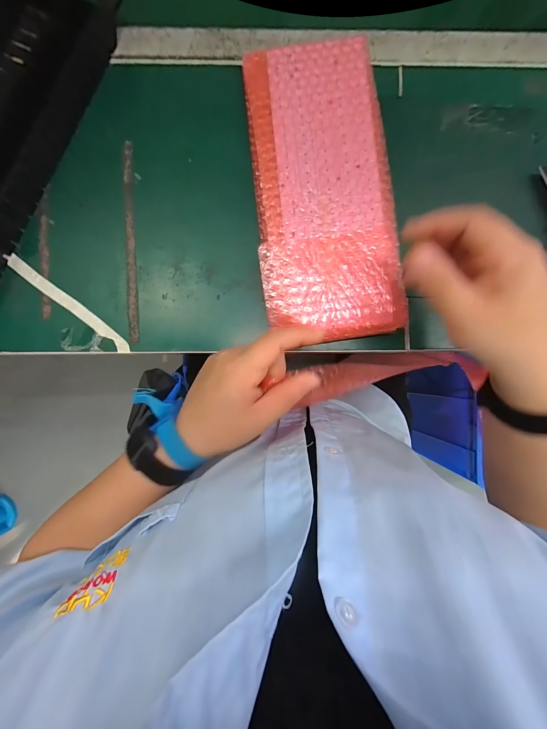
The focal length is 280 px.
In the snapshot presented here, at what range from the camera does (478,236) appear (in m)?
0.179

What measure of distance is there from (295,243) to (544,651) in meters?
0.288

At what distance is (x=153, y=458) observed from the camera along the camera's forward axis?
0.740 ft

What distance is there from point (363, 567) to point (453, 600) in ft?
0.133

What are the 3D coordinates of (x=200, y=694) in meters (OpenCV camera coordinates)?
(-0.025, 0.113, 0.096)

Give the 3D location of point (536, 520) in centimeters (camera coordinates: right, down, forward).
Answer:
(21.6, 12.8, 23.3)

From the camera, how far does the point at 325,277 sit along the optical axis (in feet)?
0.864

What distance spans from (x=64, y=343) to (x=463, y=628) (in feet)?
1.164

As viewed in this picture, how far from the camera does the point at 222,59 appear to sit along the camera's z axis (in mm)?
295

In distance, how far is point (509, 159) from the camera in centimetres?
28.7

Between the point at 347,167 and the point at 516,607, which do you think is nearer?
the point at 516,607

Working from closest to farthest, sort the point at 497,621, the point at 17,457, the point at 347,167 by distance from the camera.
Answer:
1. the point at 497,621
2. the point at 347,167
3. the point at 17,457

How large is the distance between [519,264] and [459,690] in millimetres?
210

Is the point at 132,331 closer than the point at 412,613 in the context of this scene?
No

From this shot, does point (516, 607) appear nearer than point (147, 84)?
Yes

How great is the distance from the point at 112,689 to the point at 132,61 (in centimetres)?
48.2

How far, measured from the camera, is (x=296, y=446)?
0.686 ft

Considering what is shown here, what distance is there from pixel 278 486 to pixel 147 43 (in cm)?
44.3

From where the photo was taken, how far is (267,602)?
4.67 inches

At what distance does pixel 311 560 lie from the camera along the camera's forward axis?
149mm

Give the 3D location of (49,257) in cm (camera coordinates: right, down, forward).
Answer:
(-22.6, -10.8, 28.5)

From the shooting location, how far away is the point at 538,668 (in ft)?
0.381

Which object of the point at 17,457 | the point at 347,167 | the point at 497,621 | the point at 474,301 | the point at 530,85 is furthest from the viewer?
the point at 17,457
